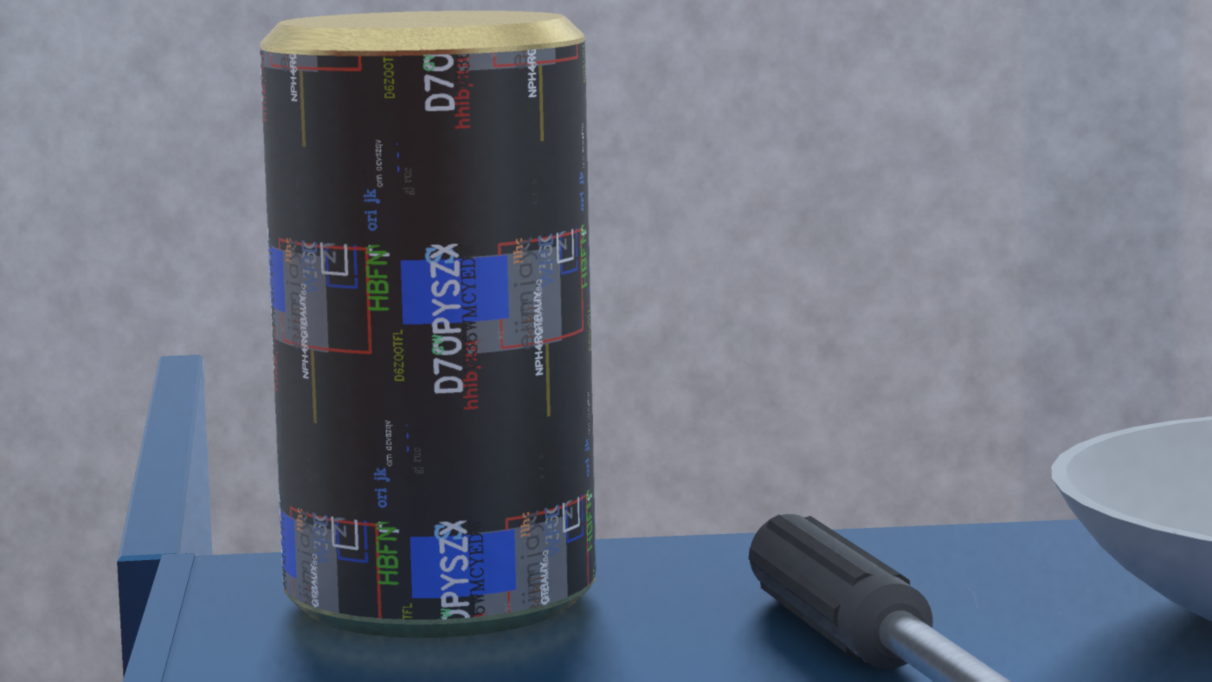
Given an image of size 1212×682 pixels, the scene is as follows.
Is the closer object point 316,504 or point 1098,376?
point 316,504

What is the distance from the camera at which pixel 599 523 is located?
4.213 metres

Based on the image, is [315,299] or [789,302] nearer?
[315,299]

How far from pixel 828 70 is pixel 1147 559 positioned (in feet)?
11.669

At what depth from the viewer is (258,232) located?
4.230 meters

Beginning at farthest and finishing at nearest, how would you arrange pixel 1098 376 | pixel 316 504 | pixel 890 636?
pixel 1098 376 → pixel 316 504 → pixel 890 636

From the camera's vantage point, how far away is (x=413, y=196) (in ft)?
1.640

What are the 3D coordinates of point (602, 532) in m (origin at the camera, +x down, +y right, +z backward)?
(0.312, -0.005, -4.214)

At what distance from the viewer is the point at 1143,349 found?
157.46 inches

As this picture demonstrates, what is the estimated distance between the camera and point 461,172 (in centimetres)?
50.0

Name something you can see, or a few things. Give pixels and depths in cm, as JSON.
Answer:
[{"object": "screwdriver", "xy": [856, 601], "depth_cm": 49.0}]

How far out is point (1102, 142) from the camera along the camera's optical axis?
3.954 m

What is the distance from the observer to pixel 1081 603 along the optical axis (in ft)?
1.756

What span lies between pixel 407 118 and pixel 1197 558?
0.170 metres

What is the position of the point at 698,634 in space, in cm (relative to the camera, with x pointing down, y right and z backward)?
(5.9, 1.8, -51.9)

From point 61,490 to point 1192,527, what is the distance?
13.019 feet

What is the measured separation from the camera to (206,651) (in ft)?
1.687
